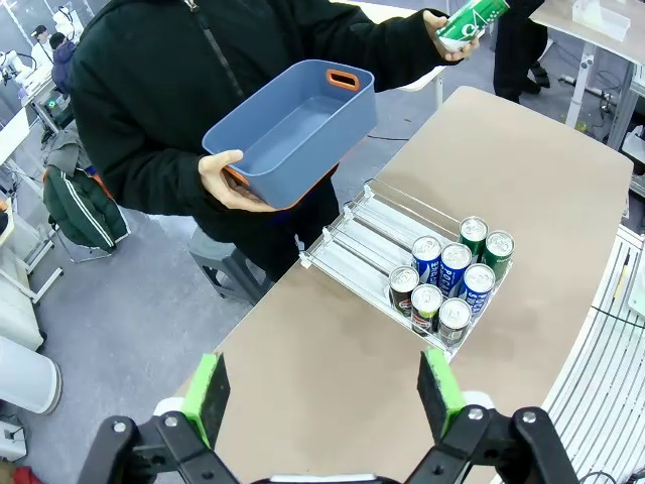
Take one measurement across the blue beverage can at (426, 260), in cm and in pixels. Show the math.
Actual size ~ 4.3 cm
Opposite edges: (414, 260), (439, 260)
Size in the image = 439 - 414 = 25 px
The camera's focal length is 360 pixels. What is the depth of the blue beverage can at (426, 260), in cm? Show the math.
Depth = focal length * actual size / size in the image = 360 * 4.3 / 25 = 61.9 cm
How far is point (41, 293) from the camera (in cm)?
213.0
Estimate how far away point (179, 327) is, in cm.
180.5
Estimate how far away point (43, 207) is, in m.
2.79
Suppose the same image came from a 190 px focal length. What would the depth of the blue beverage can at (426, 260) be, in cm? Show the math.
Depth = focal length * actual size / size in the image = 190 * 4.3 / 25 = 32.7 cm
